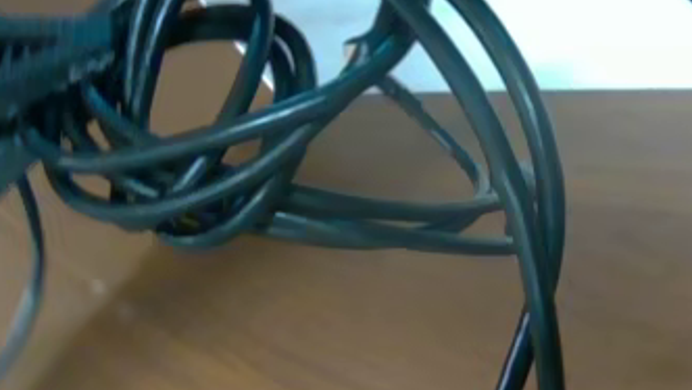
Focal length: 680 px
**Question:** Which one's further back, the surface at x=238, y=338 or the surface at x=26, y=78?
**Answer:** surface at x=238, y=338

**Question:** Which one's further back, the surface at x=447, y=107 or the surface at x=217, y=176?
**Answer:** surface at x=447, y=107

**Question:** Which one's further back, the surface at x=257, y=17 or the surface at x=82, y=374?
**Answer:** surface at x=82, y=374

